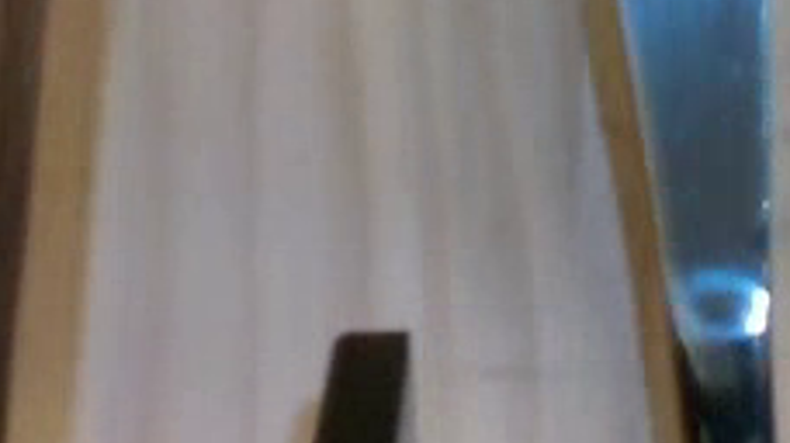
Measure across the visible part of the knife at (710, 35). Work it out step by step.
True size ≈ 1.5 cm
Edge pixels: (624, 40), (766, 33)
Size in the image = √((766 - 624)² + (40 - 33)²) = 142 px
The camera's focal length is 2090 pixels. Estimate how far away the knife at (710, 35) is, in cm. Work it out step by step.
Distance = focal length × true size / size in the image = 2090 × 1.5 / 142 = 22.1 cm
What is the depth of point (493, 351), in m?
0.250
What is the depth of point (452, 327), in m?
0.251
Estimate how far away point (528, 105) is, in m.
0.256
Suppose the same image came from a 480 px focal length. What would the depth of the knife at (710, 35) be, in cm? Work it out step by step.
Distance = focal length × true size / size in the image = 480 × 1.5 / 142 = 5.1 cm
